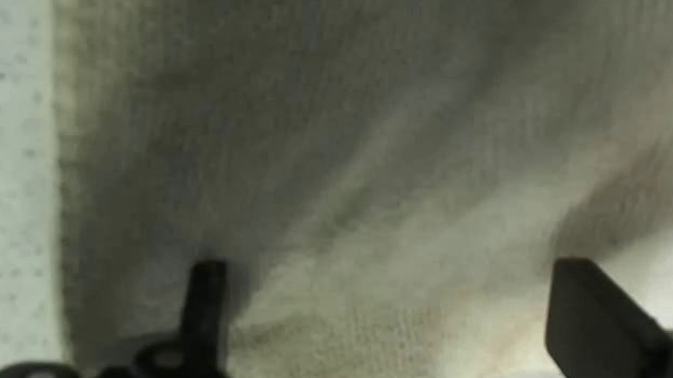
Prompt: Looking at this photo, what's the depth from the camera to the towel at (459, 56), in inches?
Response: In this image, the depth of the towel at (459, 56) is roughly 5.5 in.

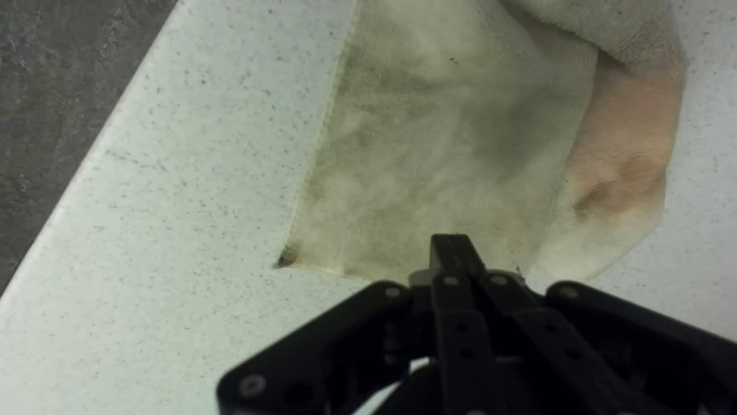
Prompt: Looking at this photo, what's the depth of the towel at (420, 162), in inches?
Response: In this image, the depth of the towel at (420, 162) is roughly 8.9 in.

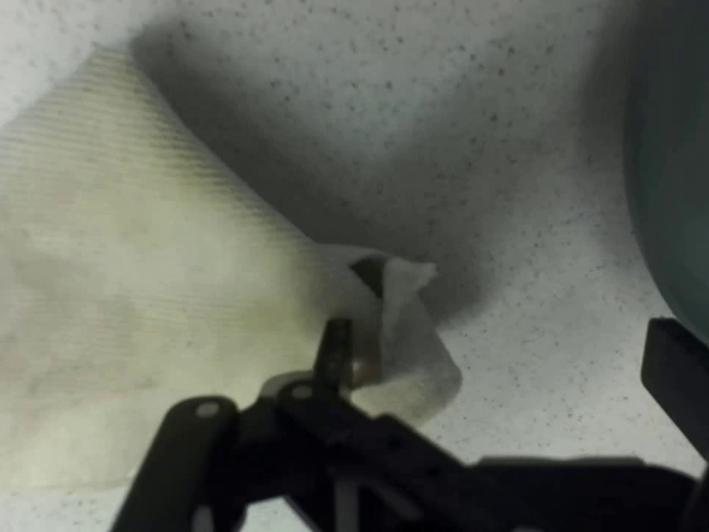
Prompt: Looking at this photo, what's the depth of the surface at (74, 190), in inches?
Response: In this image, the depth of the surface at (74, 190) is roughly 5.3 in.

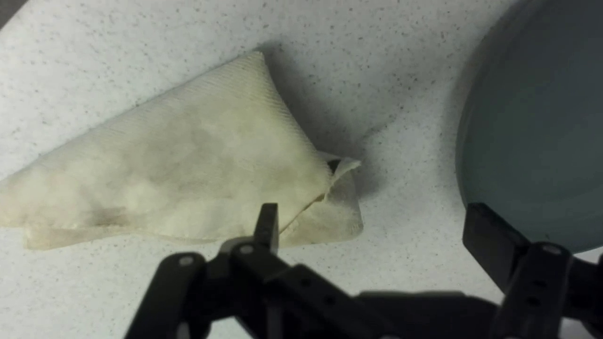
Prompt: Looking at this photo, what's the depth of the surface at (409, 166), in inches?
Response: In this image, the depth of the surface at (409, 166) is roughly 10.5 in.

